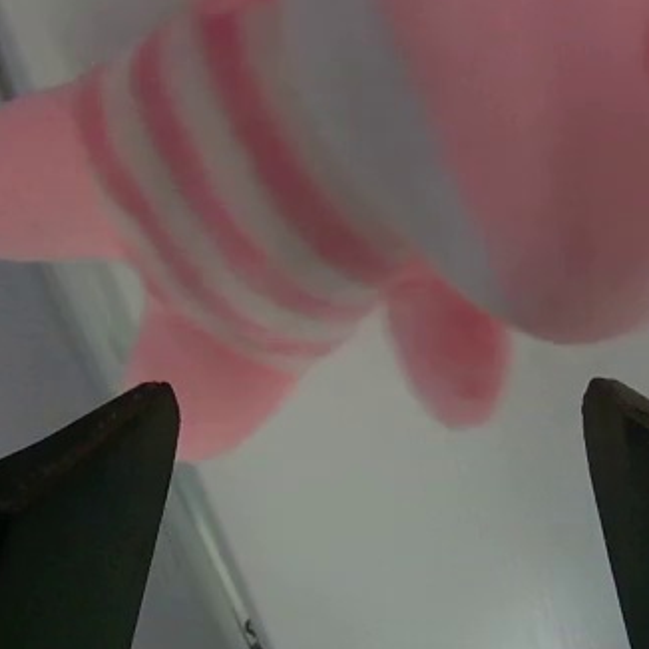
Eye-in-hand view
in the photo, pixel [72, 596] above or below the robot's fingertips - Below.
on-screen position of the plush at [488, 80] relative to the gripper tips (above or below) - Above.
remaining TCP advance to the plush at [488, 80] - 0.013 m.
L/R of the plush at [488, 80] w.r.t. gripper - Right.
